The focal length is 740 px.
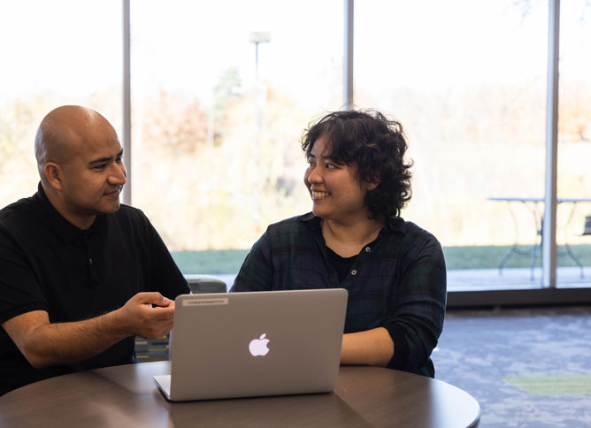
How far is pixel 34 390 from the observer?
65.5 inches

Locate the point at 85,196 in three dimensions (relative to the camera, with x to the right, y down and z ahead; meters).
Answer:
(-0.58, -0.05, 2.05)

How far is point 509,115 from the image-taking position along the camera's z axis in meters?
6.03

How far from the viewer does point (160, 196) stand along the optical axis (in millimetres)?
5336

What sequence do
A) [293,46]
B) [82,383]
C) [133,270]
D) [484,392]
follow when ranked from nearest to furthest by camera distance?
[82,383], [133,270], [484,392], [293,46]

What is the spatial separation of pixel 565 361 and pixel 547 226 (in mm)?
1813

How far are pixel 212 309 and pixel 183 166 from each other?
4.03m

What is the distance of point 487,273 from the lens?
19.7ft

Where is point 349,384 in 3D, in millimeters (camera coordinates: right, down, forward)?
(128, 400, 1734)

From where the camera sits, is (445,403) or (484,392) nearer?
(445,403)

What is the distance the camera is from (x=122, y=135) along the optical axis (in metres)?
5.21

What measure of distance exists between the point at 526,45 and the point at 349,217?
4364 millimetres

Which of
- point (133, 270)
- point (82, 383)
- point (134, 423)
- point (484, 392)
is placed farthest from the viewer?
point (484, 392)

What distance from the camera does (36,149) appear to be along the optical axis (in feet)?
6.94

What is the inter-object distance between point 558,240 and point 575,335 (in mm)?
1166

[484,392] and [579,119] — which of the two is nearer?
[484,392]

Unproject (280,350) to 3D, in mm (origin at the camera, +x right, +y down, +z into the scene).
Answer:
(-30, 282, 1526)

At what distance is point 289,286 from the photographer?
7.11ft

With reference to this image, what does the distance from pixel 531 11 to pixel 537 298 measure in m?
2.32

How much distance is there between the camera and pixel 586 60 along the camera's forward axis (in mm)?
6047

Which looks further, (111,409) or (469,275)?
(469,275)

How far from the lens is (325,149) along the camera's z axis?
220 cm

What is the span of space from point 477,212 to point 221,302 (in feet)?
15.8
